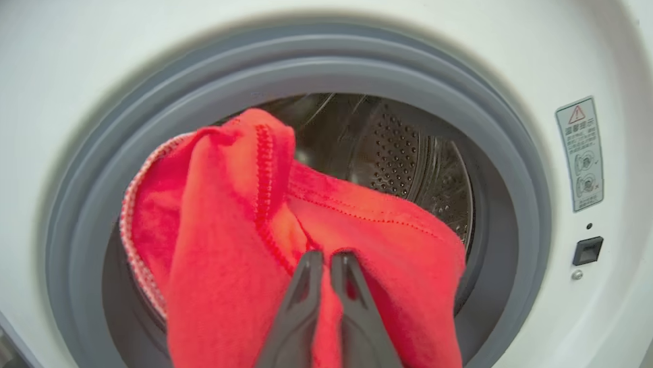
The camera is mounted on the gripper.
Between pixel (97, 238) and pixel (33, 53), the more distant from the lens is pixel (97, 238).
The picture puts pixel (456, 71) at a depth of 0.168 m.
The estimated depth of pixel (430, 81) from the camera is 0.167 m.
